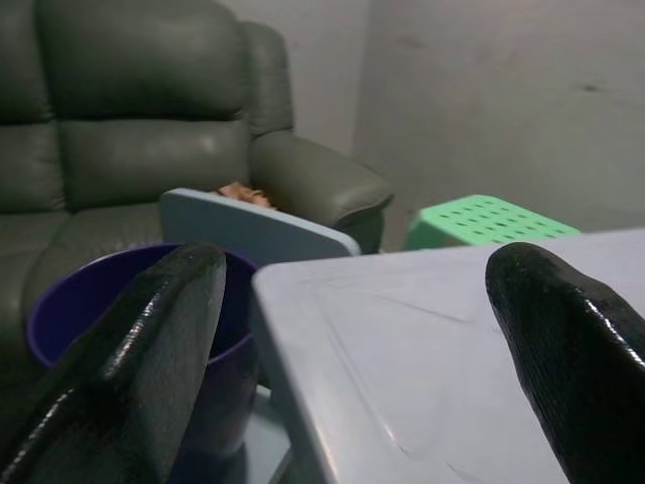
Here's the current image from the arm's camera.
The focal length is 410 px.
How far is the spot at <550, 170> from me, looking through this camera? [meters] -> Approx. 0.909 meters
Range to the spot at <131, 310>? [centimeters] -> Approx. 6.5 centimeters
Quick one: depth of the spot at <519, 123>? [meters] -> Approx. 0.963 meters
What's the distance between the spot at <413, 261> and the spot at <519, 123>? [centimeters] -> Approx. 80.3 centimeters
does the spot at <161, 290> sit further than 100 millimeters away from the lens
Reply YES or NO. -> NO
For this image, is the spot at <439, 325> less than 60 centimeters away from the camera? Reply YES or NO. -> YES
